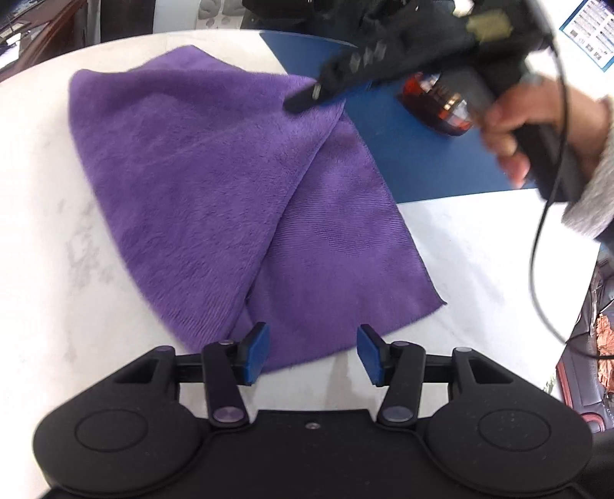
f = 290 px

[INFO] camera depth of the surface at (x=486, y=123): 13.9 centimetres
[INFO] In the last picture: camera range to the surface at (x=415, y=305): 20.7 centimetres
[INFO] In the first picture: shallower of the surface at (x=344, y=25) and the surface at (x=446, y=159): the surface at (x=446, y=159)
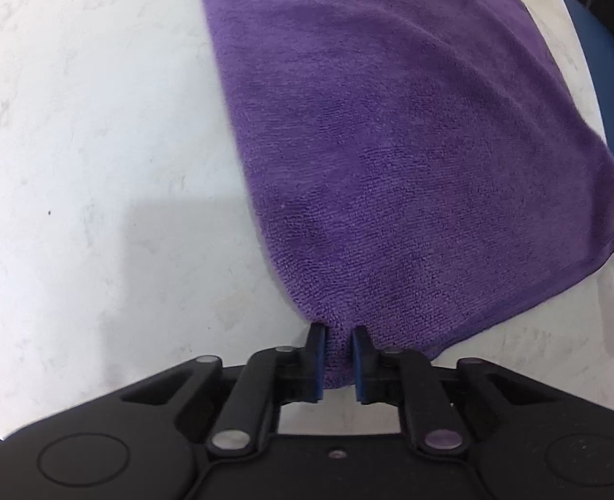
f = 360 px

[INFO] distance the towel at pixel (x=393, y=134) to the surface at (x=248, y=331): 13.7 centimetres
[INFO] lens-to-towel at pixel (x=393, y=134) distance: 20.2 centimetres
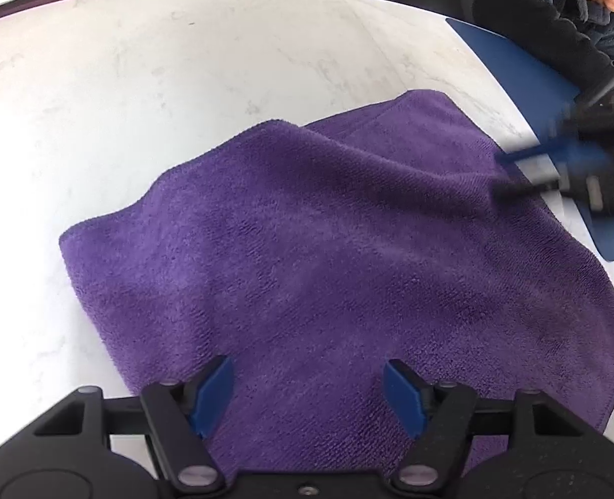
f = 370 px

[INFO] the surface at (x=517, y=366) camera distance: 18.8 centimetres
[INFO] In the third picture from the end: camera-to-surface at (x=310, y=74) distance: 30.4 centimetres
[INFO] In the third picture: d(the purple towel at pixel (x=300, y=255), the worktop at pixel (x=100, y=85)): 20.6 centimetres
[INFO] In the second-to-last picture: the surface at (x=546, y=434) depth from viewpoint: 5.1 centimetres
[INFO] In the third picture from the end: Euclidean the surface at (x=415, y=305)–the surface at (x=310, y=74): 30.0 centimetres
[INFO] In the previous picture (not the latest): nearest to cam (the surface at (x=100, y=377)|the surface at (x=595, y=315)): the surface at (x=100, y=377)
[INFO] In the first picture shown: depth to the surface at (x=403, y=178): 26.8 centimetres
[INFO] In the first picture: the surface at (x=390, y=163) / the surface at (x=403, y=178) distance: 2.1 centimetres
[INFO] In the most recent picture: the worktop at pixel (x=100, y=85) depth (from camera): 23.4 centimetres
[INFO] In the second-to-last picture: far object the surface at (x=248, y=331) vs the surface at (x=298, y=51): the surface at (x=298, y=51)
